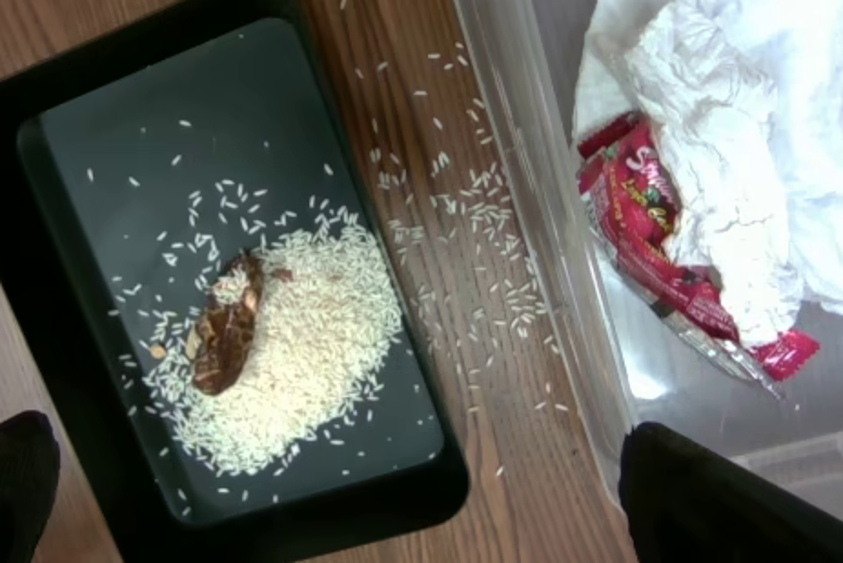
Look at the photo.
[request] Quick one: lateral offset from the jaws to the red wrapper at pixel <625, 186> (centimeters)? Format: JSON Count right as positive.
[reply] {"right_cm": 12.7}
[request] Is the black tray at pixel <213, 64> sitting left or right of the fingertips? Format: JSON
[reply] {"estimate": "left"}
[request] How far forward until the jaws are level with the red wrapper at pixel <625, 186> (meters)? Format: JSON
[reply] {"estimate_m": 0.178}
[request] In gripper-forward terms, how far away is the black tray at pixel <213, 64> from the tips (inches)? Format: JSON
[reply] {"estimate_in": 9.3}
